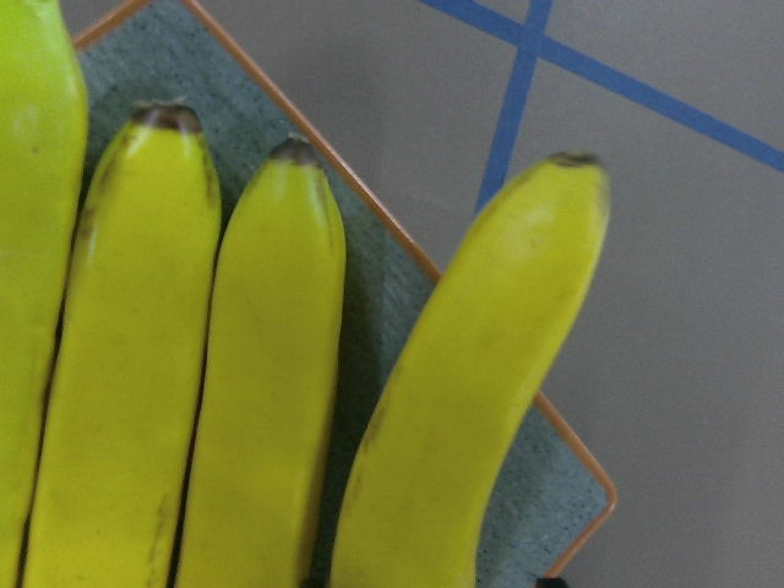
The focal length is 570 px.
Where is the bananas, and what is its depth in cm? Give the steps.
Location: (265, 391)
Endpoints: (207, 361), (336, 377)
Size in pixels = sqrt((336 - 207)**2 + (377 - 361)**2) = 130 px
Actual size ~ 3.4 cm
Distance from the camera = focal length * actual size / size in pixels = 570 * 3.4 / 130 = 14.9 cm
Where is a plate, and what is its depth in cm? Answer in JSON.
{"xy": [374, 295], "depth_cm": 17.6}
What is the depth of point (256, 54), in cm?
21.7
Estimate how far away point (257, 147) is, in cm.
16.2
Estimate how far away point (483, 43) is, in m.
0.24
